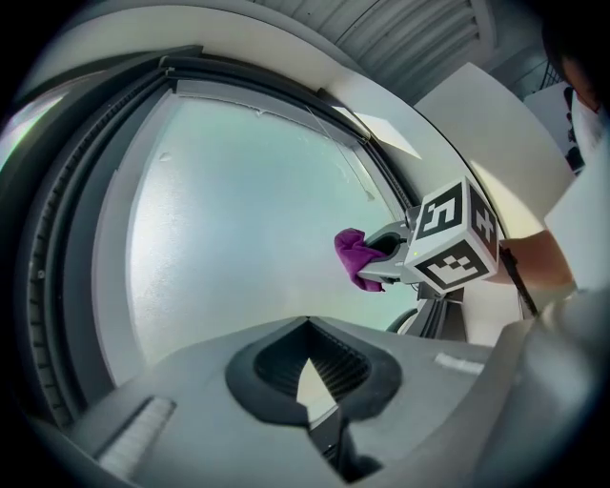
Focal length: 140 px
Operator: closest to cam between the spot at x=382, y=222 and the spot at x=321, y=239?
Robot: the spot at x=321, y=239
Operator: closest to cam between the cloth at x=355, y=257 and the spot at x=243, y=292?
Robot: the spot at x=243, y=292
Operator: closest to cam between the spot at x=294, y=213 and the spot at x=421, y=230?
Robot: the spot at x=421, y=230
Operator: closest to cam between the spot at x=214, y=218 and the spot at x=255, y=152?
Robot: the spot at x=214, y=218
